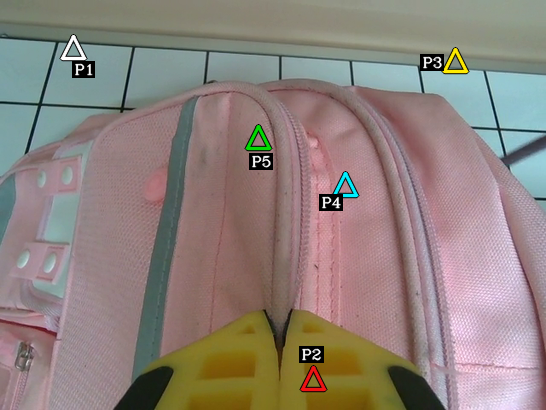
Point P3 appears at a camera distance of 0.491 meters.
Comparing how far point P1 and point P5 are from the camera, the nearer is point P5.
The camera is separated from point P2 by 0.060 meters.
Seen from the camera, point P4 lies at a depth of 0.139 meters.
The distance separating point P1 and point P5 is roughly 0.457 meters.
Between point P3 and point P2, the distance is 0.561 meters.
